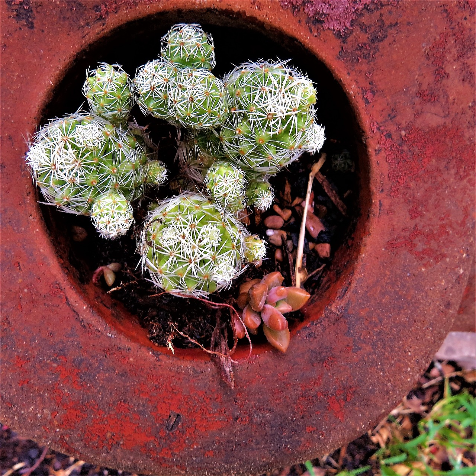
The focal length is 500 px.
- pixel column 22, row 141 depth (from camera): 7 inches.
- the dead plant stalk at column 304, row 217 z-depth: 9 inches.
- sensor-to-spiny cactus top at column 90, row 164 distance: 7 inches.
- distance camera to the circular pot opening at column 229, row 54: 8 inches.
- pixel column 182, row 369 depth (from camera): 7 inches.
